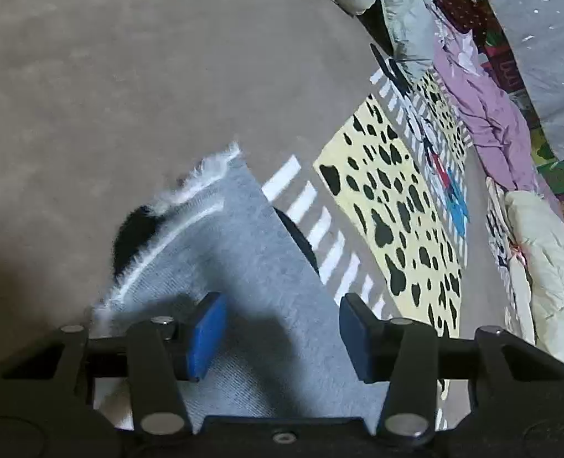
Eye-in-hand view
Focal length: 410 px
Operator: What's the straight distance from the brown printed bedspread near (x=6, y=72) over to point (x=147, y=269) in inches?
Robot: about 4.4 inches
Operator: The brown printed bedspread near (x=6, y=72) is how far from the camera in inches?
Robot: about 5.6 inches
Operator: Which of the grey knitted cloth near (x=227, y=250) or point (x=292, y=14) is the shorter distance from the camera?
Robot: the grey knitted cloth near (x=227, y=250)
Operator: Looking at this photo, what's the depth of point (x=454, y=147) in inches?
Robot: about 34.3 inches
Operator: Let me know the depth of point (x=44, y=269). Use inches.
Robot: about 5.5 inches
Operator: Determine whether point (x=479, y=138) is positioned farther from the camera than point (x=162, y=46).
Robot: yes
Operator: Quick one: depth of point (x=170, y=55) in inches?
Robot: about 9.2 inches
